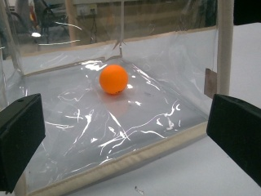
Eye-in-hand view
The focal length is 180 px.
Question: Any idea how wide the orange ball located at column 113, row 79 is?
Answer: about 4.1 cm

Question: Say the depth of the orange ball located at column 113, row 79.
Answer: about 24.1 cm

